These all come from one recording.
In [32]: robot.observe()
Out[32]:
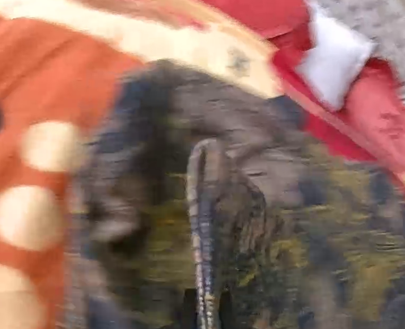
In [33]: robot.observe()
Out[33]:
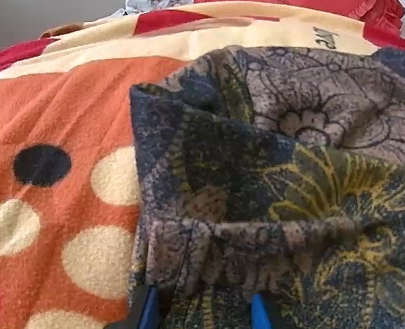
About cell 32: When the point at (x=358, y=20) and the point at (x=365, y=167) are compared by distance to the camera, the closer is the point at (x=365, y=167).
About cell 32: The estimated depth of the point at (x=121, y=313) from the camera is 125 mm.
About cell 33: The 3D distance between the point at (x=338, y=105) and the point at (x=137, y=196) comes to 101 mm.
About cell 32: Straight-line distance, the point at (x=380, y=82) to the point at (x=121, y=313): 936 mm.
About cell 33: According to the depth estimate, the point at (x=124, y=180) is 143 mm from the camera.
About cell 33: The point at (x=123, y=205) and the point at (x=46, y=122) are 79 mm apart.
